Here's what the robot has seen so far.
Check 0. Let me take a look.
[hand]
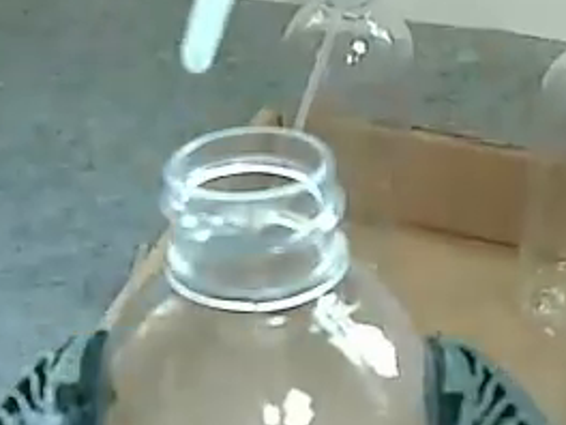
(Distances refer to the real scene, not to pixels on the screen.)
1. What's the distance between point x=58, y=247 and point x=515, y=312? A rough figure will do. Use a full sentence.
In the real scene, point x=58, y=247 and point x=515, y=312 are separated by 162 mm, point to point.
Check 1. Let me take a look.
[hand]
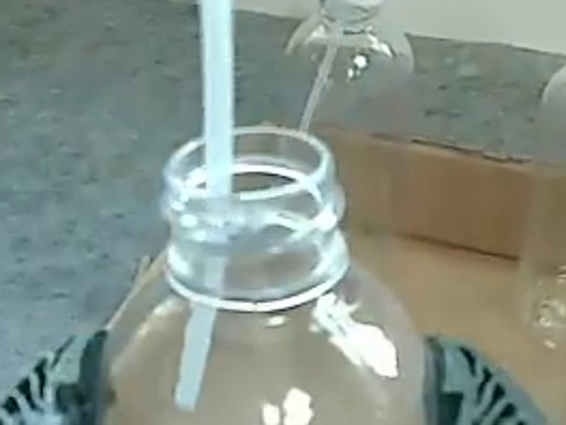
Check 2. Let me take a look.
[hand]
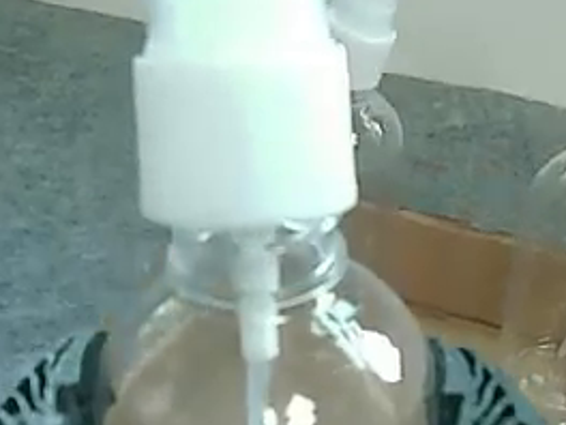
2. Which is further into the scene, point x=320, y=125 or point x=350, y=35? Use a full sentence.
Out of point x=320, y=125 and point x=350, y=35, the one further from the camera is point x=350, y=35.
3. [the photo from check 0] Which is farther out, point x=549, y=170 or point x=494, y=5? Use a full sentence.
Checking point x=549, y=170 against point x=494, y=5, the farther from the camera turns out to be point x=494, y=5.
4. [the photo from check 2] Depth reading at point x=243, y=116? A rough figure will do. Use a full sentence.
The picture puts point x=243, y=116 at a depth of 94 mm.
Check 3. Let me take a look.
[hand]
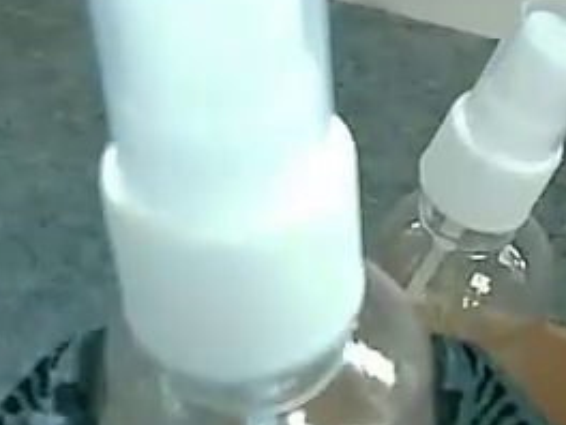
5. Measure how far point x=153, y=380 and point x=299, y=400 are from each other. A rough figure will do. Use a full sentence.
From point x=153, y=380 to point x=299, y=400 it is 16 mm.
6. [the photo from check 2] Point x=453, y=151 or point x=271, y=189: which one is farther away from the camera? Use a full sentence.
Of point x=453, y=151 and point x=271, y=189, the one sitting further away is point x=453, y=151.
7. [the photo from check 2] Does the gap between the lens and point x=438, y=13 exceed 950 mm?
no
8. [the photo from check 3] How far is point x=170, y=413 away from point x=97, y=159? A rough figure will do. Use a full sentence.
The straight-line distance between point x=170, y=413 and point x=97, y=159 is 246 mm.
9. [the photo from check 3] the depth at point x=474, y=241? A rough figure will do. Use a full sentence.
Point x=474, y=241 appears at a camera distance of 186 mm.
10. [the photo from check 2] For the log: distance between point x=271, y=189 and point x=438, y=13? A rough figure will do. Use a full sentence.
Point x=271, y=189 and point x=438, y=13 sit about 384 mm from each other.
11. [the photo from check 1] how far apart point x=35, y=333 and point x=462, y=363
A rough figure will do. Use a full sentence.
Measured in 3D, the distance from point x=35, y=333 to point x=462, y=363 is 235 mm.
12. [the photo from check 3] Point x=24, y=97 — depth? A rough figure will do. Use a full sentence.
Seen from the camera, point x=24, y=97 lies at a depth of 359 mm.
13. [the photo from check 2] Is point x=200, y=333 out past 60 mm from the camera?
yes
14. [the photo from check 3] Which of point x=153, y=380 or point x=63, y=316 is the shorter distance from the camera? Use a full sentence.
Out of point x=153, y=380 and point x=63, y=316, closest to the camera is point x=153, y=380.
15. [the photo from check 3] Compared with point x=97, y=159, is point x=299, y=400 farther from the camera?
no
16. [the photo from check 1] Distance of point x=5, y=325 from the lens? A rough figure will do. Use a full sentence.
Point x=5, y=325 is at a depth of 327 mm.
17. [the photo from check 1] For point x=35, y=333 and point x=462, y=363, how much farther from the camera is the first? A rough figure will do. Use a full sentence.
Point x=35, y=333 is farther from the camera than point x=462, y=363 by 210 mm.
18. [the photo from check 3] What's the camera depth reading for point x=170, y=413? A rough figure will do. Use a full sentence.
Looking through the camera, point x=170, y=413 is about 101 mm away.
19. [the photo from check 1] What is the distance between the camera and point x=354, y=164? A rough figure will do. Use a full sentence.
From the look of it, point x=354, y=164 is 325 mm from the camera.
